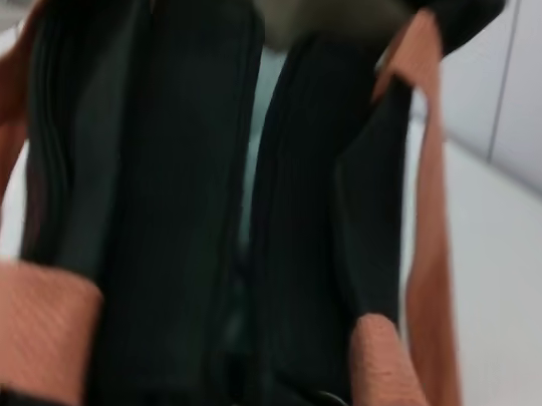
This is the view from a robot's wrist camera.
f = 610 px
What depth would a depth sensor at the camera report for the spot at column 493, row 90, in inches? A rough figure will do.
27 in or so.
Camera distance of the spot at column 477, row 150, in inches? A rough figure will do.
30 in from the camera.
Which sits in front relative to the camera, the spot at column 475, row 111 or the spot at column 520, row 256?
The spot at column 520, row 256, I think.
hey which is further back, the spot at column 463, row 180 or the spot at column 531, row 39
the spot at column 463, row 180
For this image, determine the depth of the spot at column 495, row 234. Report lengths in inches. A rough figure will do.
25 in from the camera.
